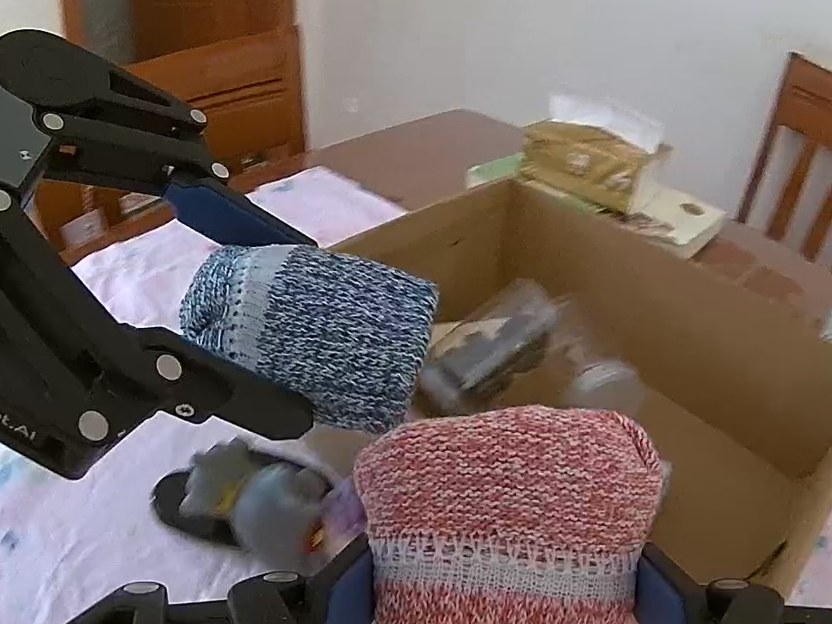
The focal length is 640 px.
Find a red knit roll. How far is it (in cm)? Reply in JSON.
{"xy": [505, 545], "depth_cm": 11.9}
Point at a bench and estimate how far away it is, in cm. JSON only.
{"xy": [15, 562], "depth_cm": 28.2}
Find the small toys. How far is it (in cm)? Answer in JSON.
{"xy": [247, 493], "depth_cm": 29.2}
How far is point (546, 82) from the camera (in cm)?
148.3
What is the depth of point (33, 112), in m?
0.122
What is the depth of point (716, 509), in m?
0.385
